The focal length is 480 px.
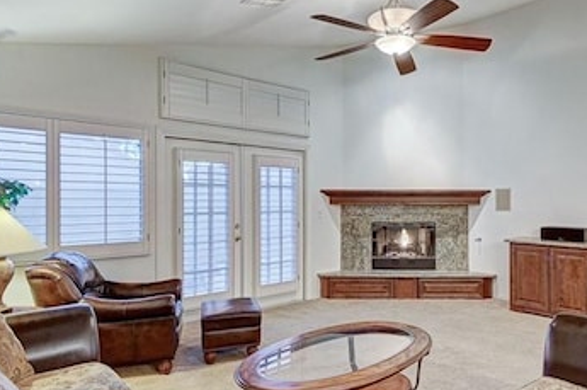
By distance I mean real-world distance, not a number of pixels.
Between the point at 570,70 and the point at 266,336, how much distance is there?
14.7ft

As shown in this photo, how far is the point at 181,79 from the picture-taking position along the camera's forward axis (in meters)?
5.49

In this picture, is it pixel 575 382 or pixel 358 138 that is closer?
pixel 575 382

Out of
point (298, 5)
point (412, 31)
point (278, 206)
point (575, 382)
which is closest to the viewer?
point (575, 382)

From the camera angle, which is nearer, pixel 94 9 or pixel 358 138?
pixel 94 9

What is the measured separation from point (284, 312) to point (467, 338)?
7.30ft

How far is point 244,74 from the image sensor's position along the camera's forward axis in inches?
237

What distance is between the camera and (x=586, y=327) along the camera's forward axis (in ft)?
7.28

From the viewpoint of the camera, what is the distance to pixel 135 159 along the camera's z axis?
5.22 metres

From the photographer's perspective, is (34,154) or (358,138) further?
(358,138)

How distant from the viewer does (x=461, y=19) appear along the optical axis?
5986mm

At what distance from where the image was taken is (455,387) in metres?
3.29

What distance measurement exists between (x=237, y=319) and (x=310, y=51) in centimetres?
397

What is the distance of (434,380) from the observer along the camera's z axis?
342 cm

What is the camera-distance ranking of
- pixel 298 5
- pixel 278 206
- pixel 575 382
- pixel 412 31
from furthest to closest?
pixel 278 206, pixel 298 5, pixel 412 31, pixel 575 382

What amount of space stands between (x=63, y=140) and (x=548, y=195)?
206 inches

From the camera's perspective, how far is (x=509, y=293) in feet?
18.1

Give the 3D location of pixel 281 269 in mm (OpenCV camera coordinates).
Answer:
(-114, 968, 6360)

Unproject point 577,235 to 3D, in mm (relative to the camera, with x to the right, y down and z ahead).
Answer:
(3115, 445, 4917)

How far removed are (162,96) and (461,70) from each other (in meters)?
3.81

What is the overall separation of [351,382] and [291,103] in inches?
182

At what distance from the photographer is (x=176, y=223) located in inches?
215

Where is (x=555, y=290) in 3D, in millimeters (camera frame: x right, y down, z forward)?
(2875, 1041, 4951)
